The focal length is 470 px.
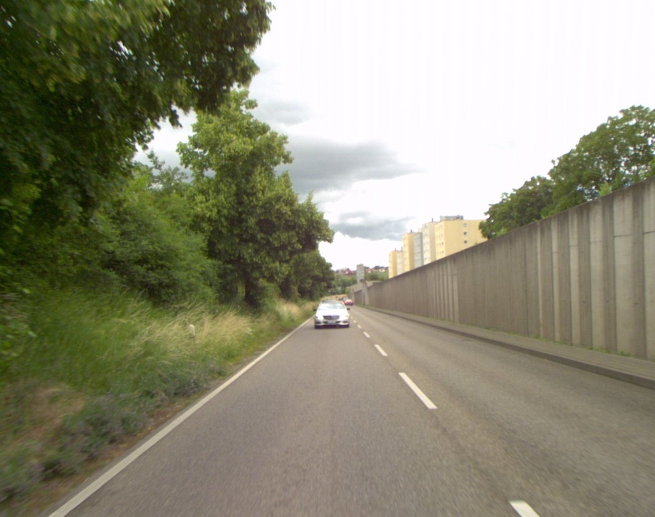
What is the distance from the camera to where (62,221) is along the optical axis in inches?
236

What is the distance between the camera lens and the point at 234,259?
2208 cm

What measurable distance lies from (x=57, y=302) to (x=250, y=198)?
14969mm

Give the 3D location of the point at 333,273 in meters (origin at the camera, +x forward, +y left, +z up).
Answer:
(63.66, -0.80, -2.21)

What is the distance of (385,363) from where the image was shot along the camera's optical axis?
11368 millimetres

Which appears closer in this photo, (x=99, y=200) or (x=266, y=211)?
(x=99, y=200)

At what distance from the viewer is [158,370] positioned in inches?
294

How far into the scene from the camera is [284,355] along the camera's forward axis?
13877 millimetres

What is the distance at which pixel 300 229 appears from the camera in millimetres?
22825

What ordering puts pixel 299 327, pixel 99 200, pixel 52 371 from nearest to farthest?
pixel 52 371
pixel 99 200
pixel 299 327

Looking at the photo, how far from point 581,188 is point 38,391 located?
72361 millimetres

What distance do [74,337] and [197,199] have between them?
1359 cm

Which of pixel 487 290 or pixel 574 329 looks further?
pixel 487 290

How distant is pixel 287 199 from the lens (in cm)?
2147

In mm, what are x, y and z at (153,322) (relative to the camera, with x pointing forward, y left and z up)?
(11331, 4252, -1591)

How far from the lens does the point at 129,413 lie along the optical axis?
5982 mm

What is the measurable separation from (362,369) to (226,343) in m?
3.36

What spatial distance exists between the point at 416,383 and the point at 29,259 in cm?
757

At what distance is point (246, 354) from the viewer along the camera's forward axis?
13.8 metres

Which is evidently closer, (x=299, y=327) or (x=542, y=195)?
(x=299, y=327)

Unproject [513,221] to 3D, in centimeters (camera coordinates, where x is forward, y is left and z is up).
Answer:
(7937, -3148, 606)

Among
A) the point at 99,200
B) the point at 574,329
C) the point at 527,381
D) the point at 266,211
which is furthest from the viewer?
the point at 266,211

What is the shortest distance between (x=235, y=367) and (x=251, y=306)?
12.0m
